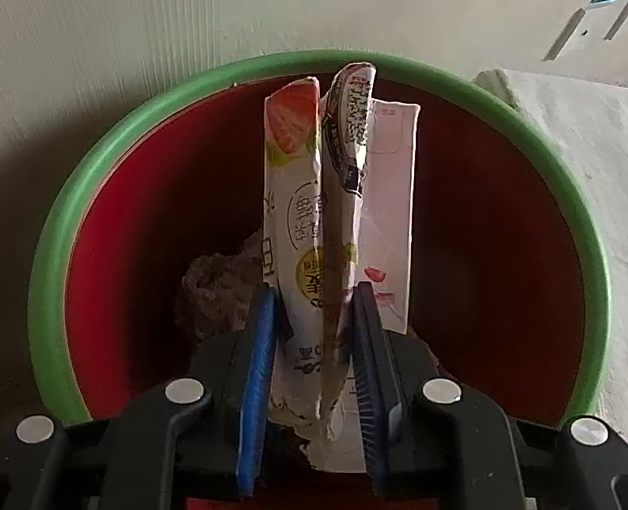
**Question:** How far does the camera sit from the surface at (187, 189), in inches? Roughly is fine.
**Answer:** around 11 in

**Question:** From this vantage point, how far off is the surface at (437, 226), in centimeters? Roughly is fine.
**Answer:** around 28 cm

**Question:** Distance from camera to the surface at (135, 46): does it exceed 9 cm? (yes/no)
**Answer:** yes

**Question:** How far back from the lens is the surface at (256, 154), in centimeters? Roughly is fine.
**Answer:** around 28 cm

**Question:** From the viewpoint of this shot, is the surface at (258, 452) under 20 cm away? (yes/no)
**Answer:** yes

